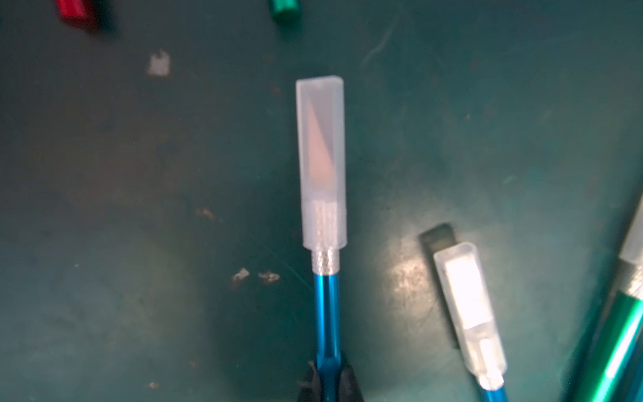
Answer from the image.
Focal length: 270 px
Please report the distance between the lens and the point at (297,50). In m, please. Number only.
0.071
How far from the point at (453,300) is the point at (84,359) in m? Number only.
0.128
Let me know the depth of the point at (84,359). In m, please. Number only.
0.092
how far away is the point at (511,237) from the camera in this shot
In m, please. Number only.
0.080
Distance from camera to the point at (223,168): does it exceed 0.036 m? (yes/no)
yes
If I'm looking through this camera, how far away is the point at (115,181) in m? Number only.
0.079
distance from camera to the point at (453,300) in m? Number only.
0.082
